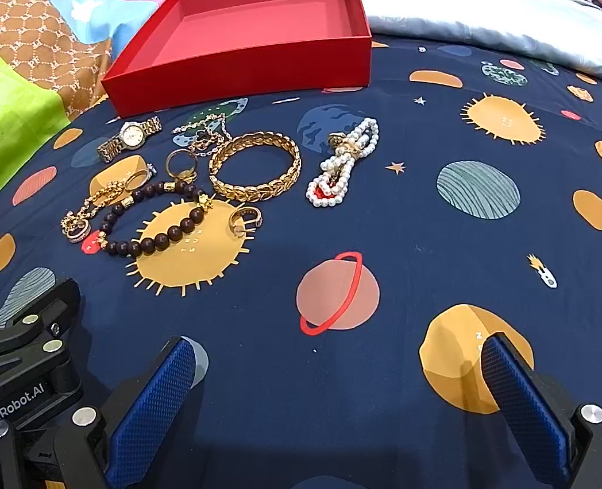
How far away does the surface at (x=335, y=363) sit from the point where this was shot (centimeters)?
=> About 13.0 cm
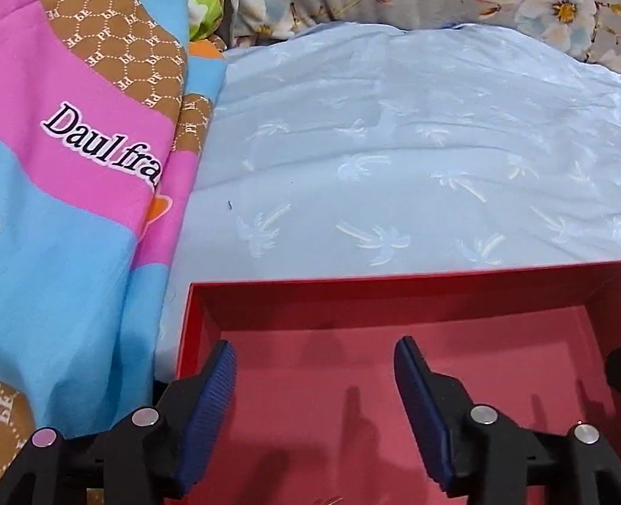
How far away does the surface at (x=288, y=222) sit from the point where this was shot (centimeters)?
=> About 26.0 cm
